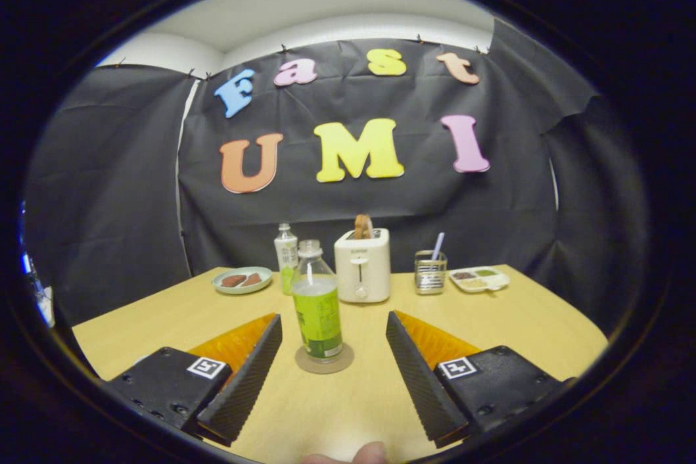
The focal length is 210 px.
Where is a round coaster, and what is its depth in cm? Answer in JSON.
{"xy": [309, 366], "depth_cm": 23.9}
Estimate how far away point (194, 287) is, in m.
0.52
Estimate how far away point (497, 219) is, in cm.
60.9
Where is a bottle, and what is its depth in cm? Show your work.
Position in the image: (315, 278)
Edge pixels: (294, 303), (337, 299)
Size in pixels = √((337 − 294)² + (303 − 299)²) = 43 px
Real size ≈ 5.2 cm
Distance = focal length × real size ÷ size in pixels = 210 × 5.2 ÷ 43 = 25.4 cm
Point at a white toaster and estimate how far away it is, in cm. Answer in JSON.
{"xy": [361, 254], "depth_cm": 43.5}
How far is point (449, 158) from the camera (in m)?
0.62
